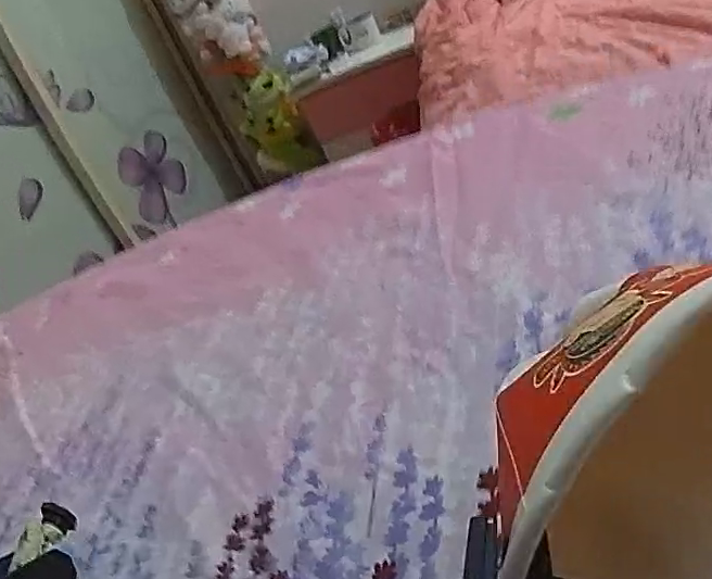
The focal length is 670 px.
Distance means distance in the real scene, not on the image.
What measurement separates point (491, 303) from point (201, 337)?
0.542 ft

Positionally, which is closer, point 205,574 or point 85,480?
point 205,574

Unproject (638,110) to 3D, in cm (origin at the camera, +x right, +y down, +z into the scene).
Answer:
(15.4, -10.5, 34.6)

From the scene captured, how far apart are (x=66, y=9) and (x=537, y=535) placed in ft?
6.526

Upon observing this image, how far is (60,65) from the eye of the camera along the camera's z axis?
62.79 inches

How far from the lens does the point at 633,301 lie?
109 mm

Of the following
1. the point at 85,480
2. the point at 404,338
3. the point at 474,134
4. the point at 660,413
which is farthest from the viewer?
the point at 474,134

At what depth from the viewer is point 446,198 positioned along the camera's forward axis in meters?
0.350

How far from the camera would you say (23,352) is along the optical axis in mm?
488

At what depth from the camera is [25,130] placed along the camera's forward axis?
1.461m

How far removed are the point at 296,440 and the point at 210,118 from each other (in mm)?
2212

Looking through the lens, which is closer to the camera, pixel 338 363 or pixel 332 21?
pixel 338 363

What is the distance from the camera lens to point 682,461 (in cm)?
12.7

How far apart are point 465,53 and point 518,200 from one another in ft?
3.880

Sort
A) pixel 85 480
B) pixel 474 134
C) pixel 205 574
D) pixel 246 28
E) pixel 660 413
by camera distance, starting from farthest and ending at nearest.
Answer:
pixel 246 28 > pixel 474 134 > pixel 85 480 > pixel 205 574 > pixel 660 413

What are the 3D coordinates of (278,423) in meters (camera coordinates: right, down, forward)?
(-0.032, 0.052, 0.263)

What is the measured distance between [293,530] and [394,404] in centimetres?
5.9

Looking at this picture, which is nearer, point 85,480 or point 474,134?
point 85,480

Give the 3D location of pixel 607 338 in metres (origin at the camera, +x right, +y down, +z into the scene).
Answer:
(0.040, 0.008, 0.102)

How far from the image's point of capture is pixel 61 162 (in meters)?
1.564

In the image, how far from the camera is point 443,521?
0.188m

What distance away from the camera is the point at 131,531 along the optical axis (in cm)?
25.3

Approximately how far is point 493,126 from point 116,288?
0.952 feet
